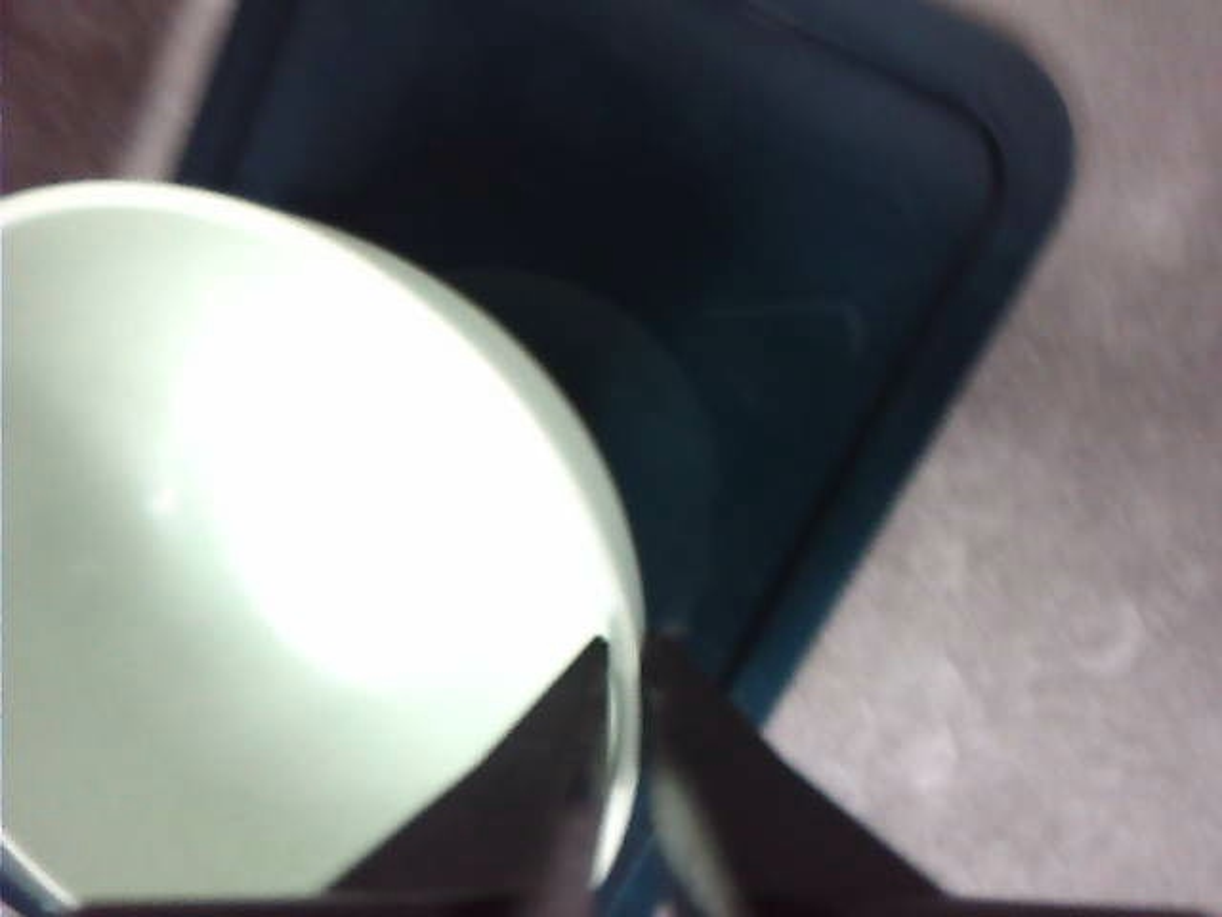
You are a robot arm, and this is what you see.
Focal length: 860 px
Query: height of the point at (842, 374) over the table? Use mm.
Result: 0
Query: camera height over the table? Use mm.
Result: 174
